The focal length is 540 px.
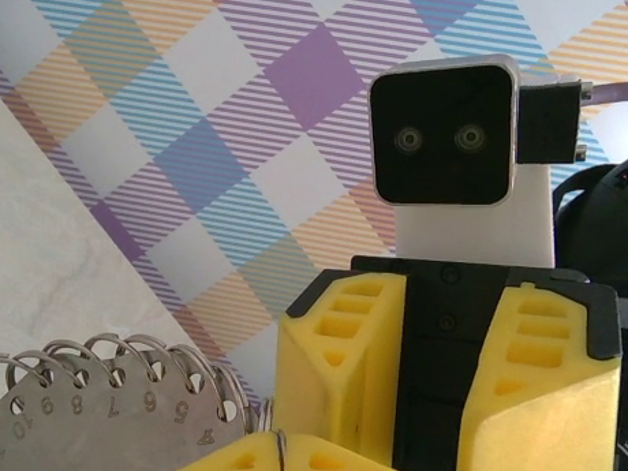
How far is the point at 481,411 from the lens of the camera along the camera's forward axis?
0.095 metres

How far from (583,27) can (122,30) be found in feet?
1.708

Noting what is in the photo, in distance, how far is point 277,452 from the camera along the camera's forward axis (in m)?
0.081

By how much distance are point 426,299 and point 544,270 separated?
3.5 centimetres

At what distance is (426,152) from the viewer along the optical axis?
166 mm

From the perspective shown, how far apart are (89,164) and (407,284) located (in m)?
0.612

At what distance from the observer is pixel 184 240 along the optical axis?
693mm

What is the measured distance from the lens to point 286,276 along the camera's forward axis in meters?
0.696

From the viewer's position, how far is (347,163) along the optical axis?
2.157ft

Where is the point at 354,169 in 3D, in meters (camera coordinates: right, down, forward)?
(0.048, -0.079, 0.659)

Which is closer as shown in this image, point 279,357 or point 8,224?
point 279,357

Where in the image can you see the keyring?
(82,452)

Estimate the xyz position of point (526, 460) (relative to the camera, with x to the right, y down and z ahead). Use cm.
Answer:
(3.8, 4.0, 9.6)

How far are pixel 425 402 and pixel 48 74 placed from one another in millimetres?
656

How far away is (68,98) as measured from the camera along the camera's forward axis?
2.161 ft

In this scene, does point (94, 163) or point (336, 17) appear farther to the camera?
point (94, 163)

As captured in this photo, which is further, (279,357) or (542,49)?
(542,49)

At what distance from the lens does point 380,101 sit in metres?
0.164
